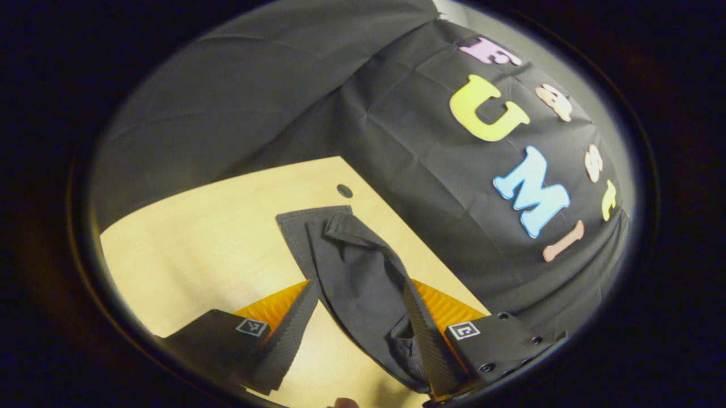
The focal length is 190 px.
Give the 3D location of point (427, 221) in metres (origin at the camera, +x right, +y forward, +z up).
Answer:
(0.306, 0.811, -0.073)

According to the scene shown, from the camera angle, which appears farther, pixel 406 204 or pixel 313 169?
pixel 406 204

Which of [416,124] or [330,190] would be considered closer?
[330,190]

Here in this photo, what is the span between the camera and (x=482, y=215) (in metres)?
0.682

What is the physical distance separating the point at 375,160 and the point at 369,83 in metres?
0.533

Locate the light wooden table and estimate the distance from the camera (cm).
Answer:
(215, 238), 23.6 cm

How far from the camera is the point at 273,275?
0.268 m

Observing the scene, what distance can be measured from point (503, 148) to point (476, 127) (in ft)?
0.538

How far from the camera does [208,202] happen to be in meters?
0.259

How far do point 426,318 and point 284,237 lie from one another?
0.320 metres

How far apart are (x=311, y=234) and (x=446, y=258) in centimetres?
71.3

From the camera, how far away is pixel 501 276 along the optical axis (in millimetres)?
674

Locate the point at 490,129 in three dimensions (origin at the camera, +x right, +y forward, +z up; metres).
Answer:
(0.568, 0.584, 0.393)

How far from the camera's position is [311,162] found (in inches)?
22.81

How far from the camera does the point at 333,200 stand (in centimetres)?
51.0

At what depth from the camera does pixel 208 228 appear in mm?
235

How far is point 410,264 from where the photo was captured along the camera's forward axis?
52.5cm

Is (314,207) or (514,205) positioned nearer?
(314,207)
